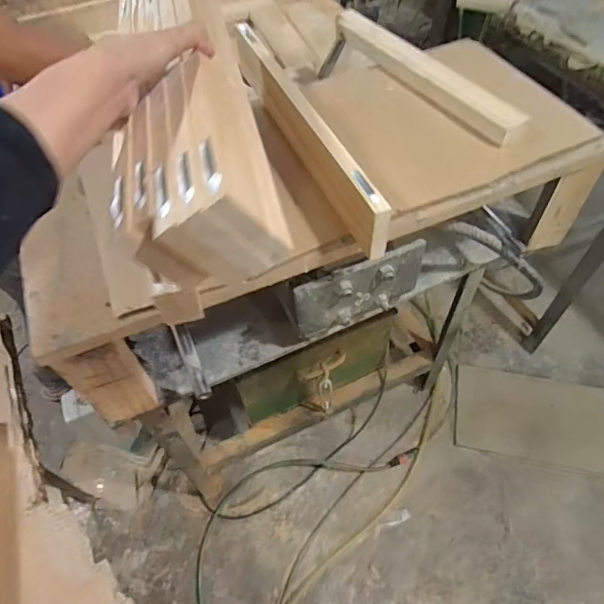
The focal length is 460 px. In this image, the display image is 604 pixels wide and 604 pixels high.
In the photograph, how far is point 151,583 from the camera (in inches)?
50.29

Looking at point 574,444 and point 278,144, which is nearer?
point 278,144

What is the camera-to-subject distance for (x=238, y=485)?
4.663 feet

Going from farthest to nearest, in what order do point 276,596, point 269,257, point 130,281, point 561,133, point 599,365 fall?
point 599,365 → point 276,596 → point 561,133 → point 130,281 → point 269,257

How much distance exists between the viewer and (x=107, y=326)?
0.512 m

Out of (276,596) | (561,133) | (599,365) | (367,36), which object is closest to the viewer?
(561,133)

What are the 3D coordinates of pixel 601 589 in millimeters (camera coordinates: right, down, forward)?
(813, 780, 1250)

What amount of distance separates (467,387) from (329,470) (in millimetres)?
545

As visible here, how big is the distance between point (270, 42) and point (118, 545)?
1420 mm

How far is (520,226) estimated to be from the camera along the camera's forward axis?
2.830ft

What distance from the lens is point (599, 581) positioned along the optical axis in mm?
1264

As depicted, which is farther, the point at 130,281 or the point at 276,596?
the point at 276,596

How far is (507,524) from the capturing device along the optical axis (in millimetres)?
1329

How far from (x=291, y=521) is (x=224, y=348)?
2.808 ft

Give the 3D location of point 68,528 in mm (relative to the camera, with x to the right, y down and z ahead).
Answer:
(-342, 332, 677)

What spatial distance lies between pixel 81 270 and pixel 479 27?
1936 mm

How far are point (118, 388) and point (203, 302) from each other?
0.170 m

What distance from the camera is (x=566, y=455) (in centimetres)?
144.8

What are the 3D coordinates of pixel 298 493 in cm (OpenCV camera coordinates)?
(-1.0, 58.2, 139.8)

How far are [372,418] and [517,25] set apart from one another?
1215 millimetres

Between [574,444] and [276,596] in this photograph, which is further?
[574,444]

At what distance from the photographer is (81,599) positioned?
62.8 cm

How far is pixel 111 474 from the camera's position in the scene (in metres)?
1.407
